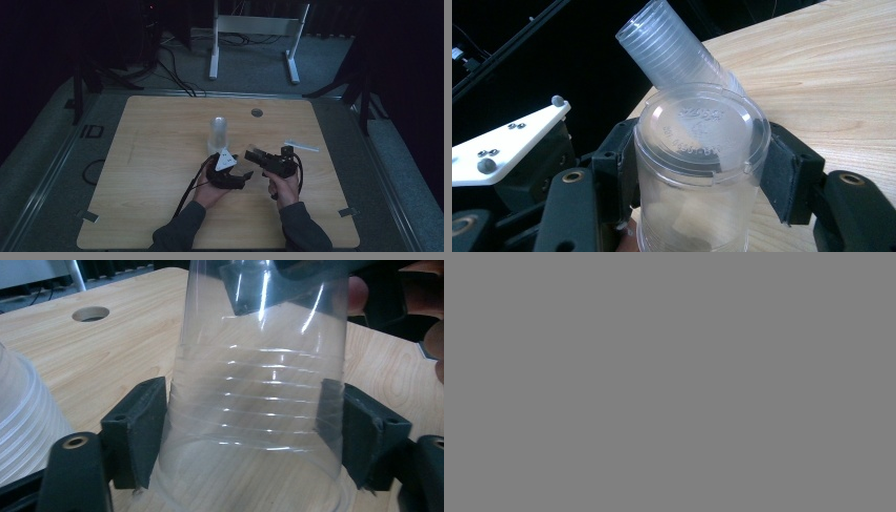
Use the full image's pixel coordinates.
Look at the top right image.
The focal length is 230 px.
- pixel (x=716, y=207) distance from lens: 0.088m
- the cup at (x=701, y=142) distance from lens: 0.089m
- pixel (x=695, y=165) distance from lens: 0.082m
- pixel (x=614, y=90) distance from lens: 1.303m
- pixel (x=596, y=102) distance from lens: 1.259m
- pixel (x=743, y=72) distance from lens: 0.378m
